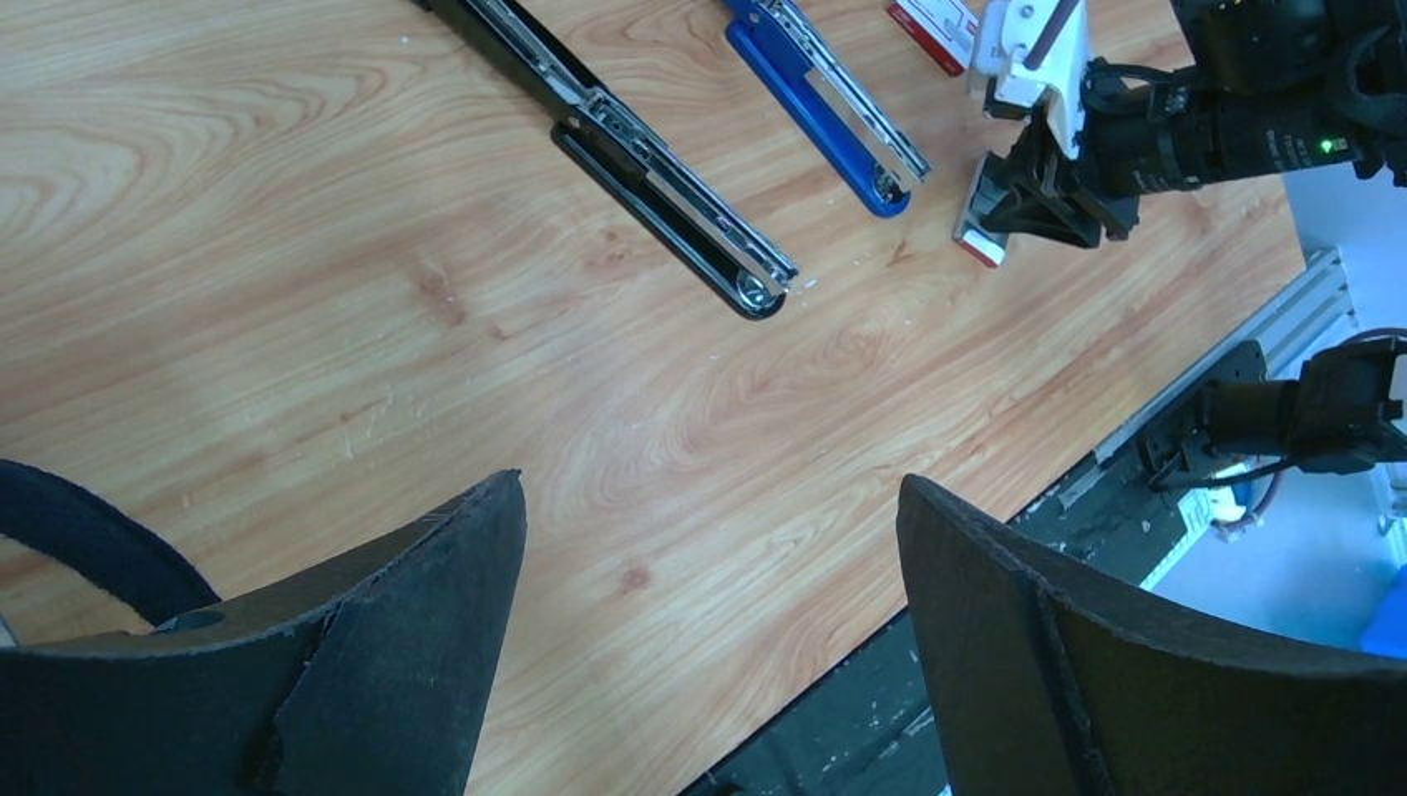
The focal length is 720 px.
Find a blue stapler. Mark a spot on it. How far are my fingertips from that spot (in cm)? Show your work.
Where the fingertips would meet: pixel (709, 489), depth ≈ 14.9 cm
Blue stapler: pixel (774, 37), depth ≈ 39.5 cm
Forward = object depth - fingertip depth = 39.5 - 14.9 = 24.6 cm
Right of the fingertips ≈ 3.3 cm
Down from the fingertips ≈ -22.1 cm
Straight-line distance = √(forward² + right² + down²) = √(24.6² + 3.3² + (-22.1)²) = 33.2 cm
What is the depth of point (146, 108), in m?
0.280
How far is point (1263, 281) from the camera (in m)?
0.680
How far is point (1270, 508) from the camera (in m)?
0.659
